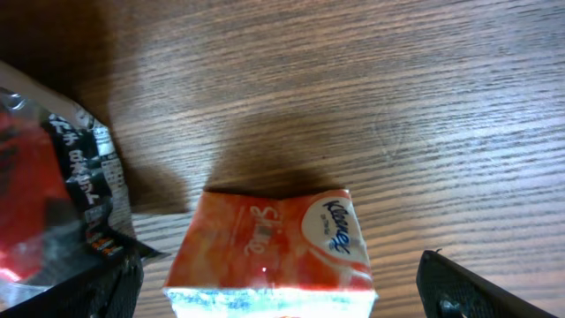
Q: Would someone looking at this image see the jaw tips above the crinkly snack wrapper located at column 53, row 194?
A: No
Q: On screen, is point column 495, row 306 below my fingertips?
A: Yes
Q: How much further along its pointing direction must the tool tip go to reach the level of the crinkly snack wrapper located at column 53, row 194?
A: 2.0 centimeters
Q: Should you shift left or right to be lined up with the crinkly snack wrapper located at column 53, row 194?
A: Left
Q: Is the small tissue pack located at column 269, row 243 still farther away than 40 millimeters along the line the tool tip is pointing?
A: No
